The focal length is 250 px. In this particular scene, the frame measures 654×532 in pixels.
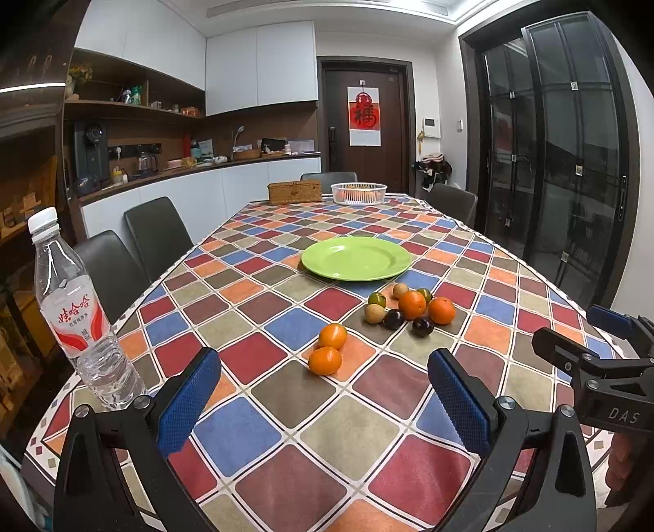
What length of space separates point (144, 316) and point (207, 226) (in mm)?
1539

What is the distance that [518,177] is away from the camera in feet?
4.229

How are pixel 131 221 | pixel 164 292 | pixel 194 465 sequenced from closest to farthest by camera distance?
pixel 194 465 → pixel 164 292 → pixel 131 221

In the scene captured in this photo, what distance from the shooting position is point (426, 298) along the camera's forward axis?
35.4 cm

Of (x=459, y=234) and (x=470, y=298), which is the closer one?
(x=470, y=298)

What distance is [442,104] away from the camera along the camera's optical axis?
1885 mm

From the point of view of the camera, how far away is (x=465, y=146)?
5.592 ft

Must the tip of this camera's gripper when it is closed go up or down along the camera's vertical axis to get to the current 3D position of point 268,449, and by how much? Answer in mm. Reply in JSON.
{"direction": "down", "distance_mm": 114}

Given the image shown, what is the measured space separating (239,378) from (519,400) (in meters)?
0.315

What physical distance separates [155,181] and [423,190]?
2.293 meters

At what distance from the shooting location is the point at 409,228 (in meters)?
0.722

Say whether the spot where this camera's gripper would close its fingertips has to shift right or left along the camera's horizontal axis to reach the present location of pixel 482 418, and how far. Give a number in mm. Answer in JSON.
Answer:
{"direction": "right", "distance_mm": 50}

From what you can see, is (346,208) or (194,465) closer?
(194,465)

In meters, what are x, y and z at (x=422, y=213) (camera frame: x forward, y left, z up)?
(0.907, -0.383, 0.252)

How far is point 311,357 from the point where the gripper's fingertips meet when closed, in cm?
13.5

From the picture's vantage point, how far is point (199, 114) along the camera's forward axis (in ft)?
5.672

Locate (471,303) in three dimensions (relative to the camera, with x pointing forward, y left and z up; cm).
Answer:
(36.1, -24.1, -4.1)

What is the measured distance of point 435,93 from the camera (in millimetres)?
1903

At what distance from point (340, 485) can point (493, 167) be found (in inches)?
88.21

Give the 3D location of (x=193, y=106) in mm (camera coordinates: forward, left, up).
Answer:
(1749, 1248, 1641)

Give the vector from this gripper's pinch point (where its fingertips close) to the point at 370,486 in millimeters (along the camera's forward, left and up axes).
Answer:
(14, -36, -128)

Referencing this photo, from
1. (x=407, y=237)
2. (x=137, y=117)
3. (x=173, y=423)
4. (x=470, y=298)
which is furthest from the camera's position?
(x=137, y=117)

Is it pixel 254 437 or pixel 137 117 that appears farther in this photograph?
pixel 137 117

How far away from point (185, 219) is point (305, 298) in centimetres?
137.1

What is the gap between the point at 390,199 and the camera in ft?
3.917

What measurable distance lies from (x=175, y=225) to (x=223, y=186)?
1066mm

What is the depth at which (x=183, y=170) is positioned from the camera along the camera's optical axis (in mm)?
1347
